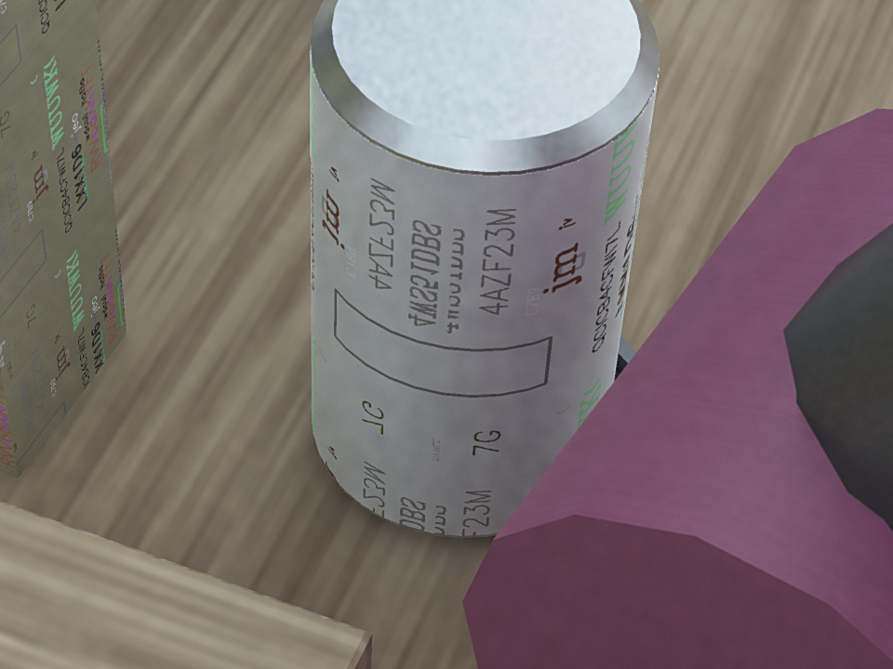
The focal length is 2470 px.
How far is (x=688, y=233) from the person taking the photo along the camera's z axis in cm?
59.8

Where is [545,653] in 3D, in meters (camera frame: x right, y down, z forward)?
(0.016, 0.052, 0.400)

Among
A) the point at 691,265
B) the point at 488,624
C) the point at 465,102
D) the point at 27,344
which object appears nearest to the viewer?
the point at 488,624

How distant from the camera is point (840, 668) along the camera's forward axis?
14.05 inches

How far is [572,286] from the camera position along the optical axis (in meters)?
0.477

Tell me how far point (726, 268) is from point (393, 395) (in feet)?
0.350

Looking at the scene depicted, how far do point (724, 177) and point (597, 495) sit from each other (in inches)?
9.94

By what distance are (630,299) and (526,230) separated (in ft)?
0.422

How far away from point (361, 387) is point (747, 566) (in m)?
0.166

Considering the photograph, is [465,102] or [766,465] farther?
[465,102]

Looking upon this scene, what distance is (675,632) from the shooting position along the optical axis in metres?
0.374

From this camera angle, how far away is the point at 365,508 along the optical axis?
53.6 centimetres

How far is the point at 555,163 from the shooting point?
0.447 meters

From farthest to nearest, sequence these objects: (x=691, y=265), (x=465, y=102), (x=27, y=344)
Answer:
(x=691, y=265) > (x=27, y=344) > (x=465, y=102)

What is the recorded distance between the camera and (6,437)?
1.742ft

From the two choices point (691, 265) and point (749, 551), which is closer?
point (749, 551)

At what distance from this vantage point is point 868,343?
35.7cm

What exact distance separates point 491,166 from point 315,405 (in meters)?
0.108

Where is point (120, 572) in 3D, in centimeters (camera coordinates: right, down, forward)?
(-6.5, 4.8, 49.2)

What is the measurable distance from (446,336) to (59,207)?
0.089m

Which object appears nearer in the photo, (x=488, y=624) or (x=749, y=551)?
(x=749, y=551)

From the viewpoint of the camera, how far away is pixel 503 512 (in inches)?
20.74

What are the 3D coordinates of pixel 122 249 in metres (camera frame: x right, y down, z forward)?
(-0.077, -0.020, 0.587)
